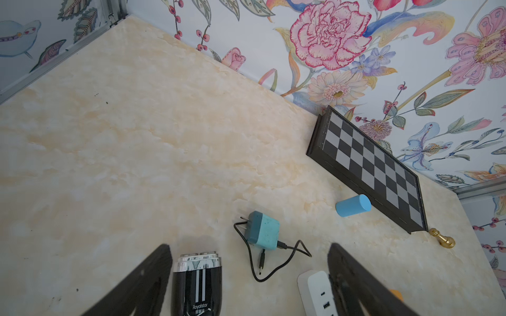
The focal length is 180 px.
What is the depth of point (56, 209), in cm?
20.2
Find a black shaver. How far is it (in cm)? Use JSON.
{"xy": [195, 284], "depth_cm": 19.4}
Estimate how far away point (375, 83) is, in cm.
42.6
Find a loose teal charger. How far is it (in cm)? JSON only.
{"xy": [262, 230], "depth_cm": 25.6}
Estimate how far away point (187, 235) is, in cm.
24.2
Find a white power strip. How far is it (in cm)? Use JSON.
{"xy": [314, 289], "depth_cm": 25.3}
